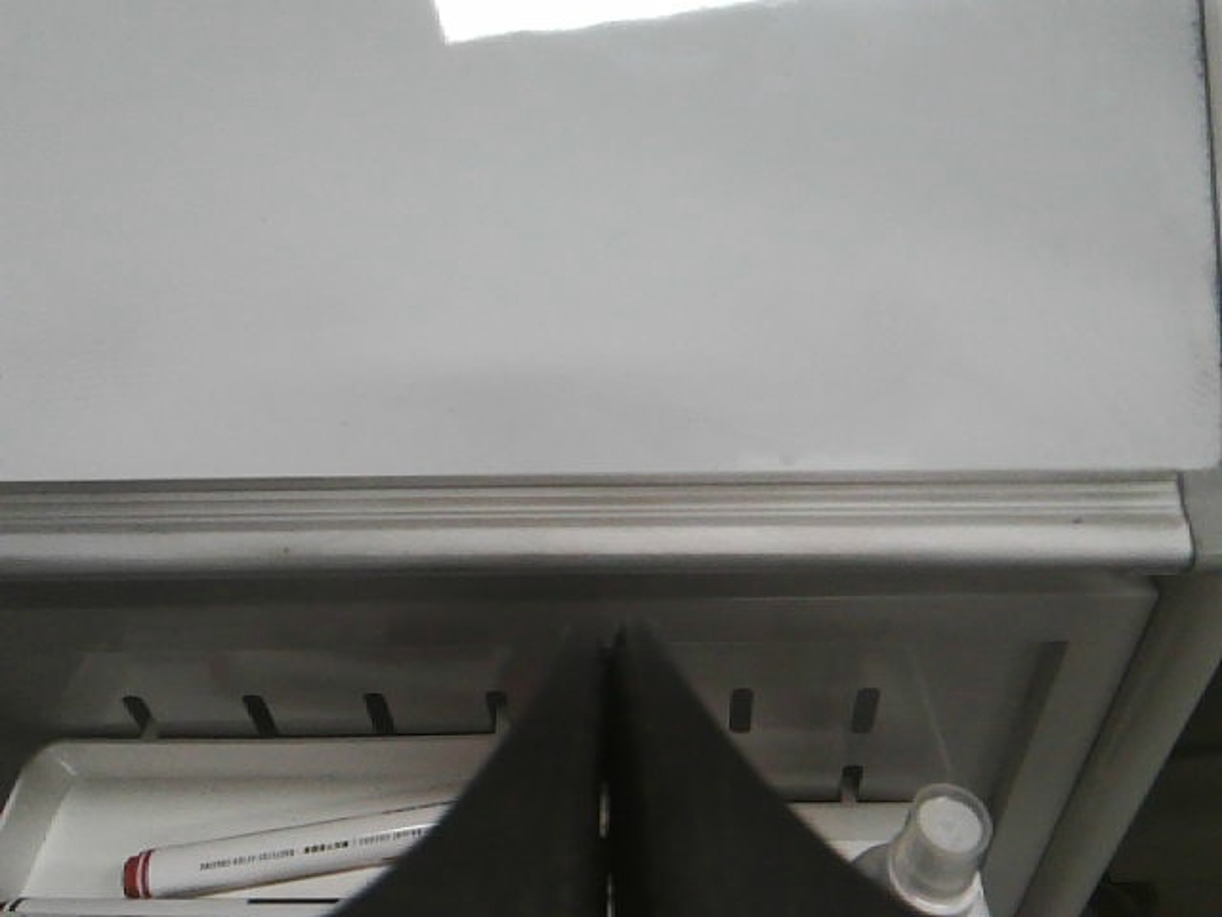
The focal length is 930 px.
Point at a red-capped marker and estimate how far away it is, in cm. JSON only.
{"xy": [289, 854], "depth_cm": 29.3}
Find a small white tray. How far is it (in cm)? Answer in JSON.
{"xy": [268, 780], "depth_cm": 32.4}
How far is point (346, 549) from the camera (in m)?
0.214
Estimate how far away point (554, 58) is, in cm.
20.7
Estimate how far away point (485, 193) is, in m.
0.206
